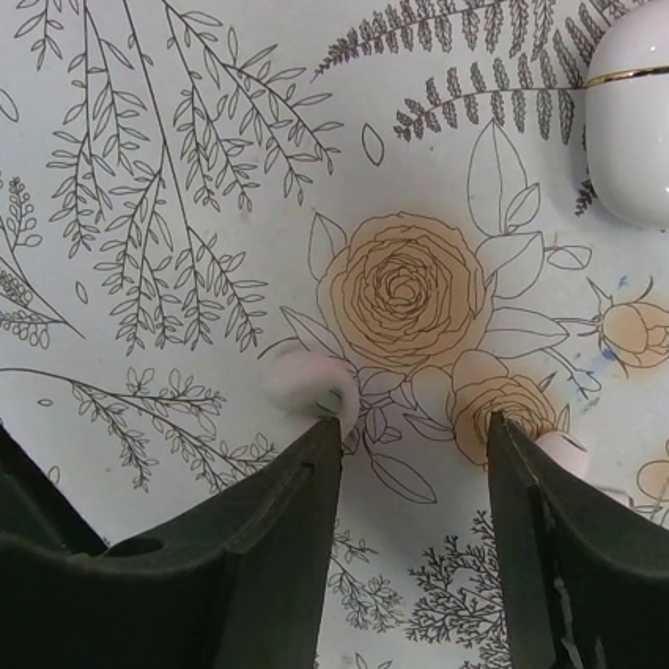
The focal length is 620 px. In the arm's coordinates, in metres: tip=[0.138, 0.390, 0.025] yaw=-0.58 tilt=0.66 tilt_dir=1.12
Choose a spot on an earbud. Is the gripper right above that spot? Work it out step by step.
Earbud: at (304, 381)
Spot straight below the gripper: (417, 420)
Offset right in the image ≈ -0.029 m
Offset up in the image ≈ 0.010 m
Image right, in the arm's axes = (cos(yaw), sin(yaw)) = (cos(-0.58), sin(-0.58)) = (0.836, -0.548)
Image up, in the arm's axes = (-sin(yaw), cos(yaw)) = (0.548, 0.836)
Move = offset right × image right + offset up × image up = -0.029 × (0.836, -0.548) + 0.010 × (0.548, 0.836) = (-0.019, 0.024) m
New position = tip + move = (0.138, 0.390) + (-0.019, 0.024) = (0.119, 0.414) m
Length of the move = √((-0.019)² + 0.024²) = 0.031 m
Lined up (within 0.02 m)? 0.031 ≥ 0.02, so no
